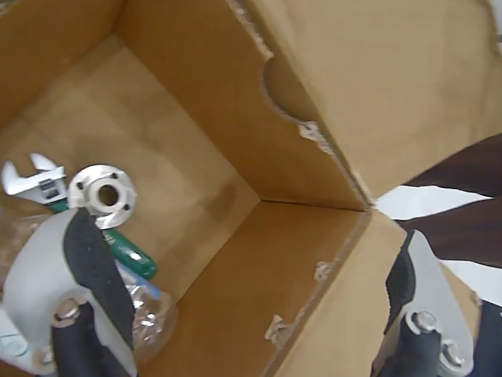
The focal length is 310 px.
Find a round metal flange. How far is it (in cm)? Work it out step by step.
Position in the image: (100, 188)
Opposite edges: (76, 174), (131, 213)
Apparent span = √((131 − 76)² + (213 − 174)²) = 67 px
True span ≈ 5.2 cm
Depth = focal length × true span / apparent span = 310 × 5.2 / 67 = 24.1 cm
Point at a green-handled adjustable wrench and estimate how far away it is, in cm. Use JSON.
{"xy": [46, 188], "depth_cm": 24.4}
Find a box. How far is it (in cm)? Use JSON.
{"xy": [273, 52], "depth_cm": 18.3}
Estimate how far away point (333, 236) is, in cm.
23.7
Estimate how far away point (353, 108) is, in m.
0.205
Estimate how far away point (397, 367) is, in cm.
7.6
